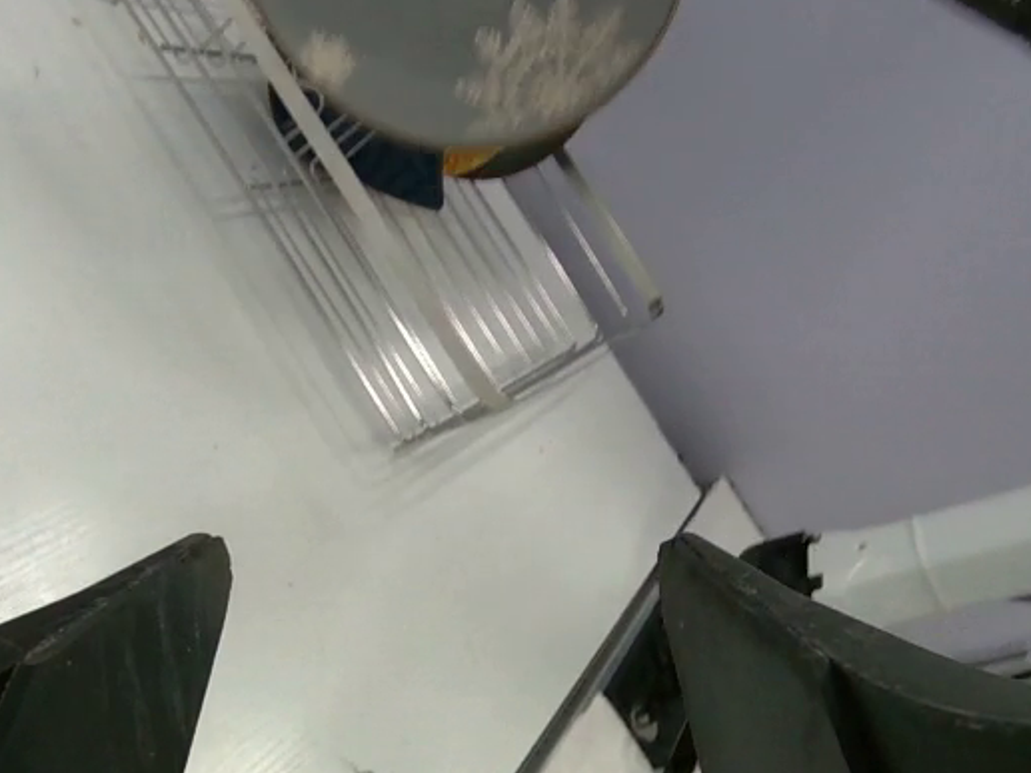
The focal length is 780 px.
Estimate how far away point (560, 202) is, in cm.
86.0
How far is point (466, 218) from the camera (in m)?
0.733
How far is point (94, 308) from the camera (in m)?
0.408
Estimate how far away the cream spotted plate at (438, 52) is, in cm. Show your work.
Physical span ≈ 17.0 cm
Opposite edges: (286, 54), (648, 54)
Span in the image = 648 − 286 = 362 px
Depth = focal length × physical span ÷ span in the image = 780 × 17.0 ÷ 362 = 36.6 cm
